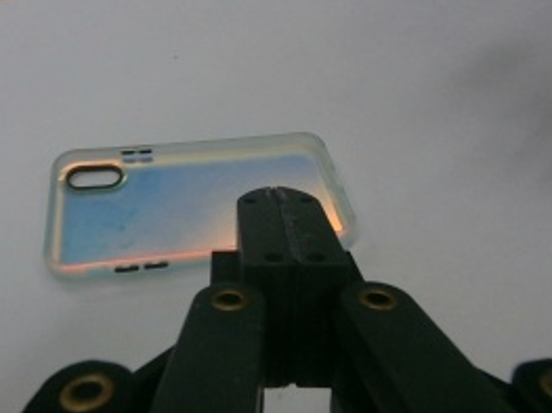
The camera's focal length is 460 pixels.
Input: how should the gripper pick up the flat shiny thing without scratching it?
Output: gently, by its outer edges
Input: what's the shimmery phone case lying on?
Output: it's lying on a plain pale grey surface.
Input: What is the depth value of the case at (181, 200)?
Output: about 23.2 cm
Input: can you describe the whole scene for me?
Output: a see-through phone case with a blue and orange sheen lies on a plain pale surface. a black gripper with brass-coloured rings at its joints reaches in from the bottom, with its closed jaws in front of part of the case.
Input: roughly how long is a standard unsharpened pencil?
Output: about 19 cm
